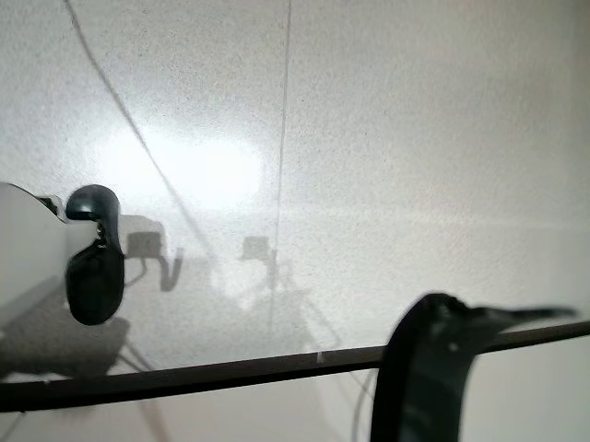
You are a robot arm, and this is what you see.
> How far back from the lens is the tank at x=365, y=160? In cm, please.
The camera can't see the tank from here.
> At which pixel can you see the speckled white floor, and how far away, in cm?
x=369, y=139, 20.7 cm
